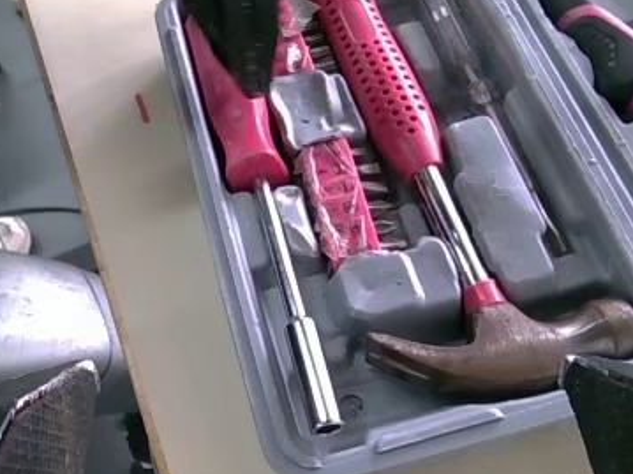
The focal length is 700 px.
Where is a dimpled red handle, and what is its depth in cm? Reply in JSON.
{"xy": [394, 106], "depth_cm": 22.9}
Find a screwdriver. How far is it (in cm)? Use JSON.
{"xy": [256, 168], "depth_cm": 22.5}
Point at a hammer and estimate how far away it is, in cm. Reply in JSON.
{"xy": [513, 353], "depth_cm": 19.0}
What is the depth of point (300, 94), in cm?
24.0
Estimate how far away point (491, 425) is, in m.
0.182
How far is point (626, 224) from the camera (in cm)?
20.0
